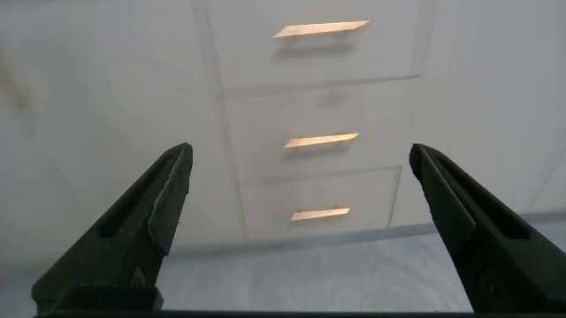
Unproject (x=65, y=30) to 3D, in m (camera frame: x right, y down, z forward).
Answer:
(-0.371, -0.221, 0.497)

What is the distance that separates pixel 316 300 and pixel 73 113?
0.71 m

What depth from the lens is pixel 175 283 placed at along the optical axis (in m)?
0.83

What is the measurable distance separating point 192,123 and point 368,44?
388mm

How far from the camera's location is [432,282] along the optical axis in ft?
2.55

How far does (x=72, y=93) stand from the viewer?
0.56 meters

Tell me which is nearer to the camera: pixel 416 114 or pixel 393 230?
pixel 416 114

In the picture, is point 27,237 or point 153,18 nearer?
point 153,18

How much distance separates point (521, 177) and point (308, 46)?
2.411 feet

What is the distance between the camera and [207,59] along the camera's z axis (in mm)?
540

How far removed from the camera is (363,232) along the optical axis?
91.0 cm

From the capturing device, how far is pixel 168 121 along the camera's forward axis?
60.3 centimetres

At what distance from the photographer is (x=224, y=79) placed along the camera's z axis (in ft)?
1.85

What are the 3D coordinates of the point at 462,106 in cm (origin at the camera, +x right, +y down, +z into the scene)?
(41.8, -12.0, 66.3)

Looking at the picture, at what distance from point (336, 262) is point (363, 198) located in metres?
0.21

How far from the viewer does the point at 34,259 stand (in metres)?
0.81

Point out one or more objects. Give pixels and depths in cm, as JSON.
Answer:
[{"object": "drawers", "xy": [354, 56], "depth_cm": 57.2}]
